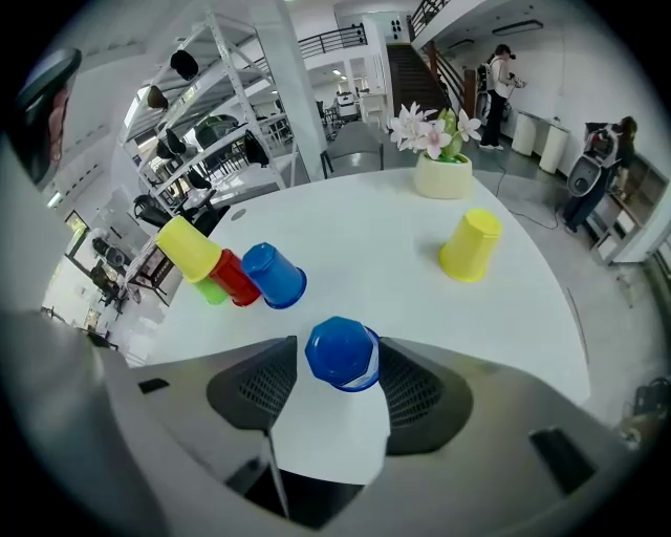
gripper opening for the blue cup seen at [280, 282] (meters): 0.050
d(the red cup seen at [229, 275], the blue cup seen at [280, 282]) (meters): 0.076
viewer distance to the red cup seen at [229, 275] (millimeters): 190
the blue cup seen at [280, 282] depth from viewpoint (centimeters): 19.1
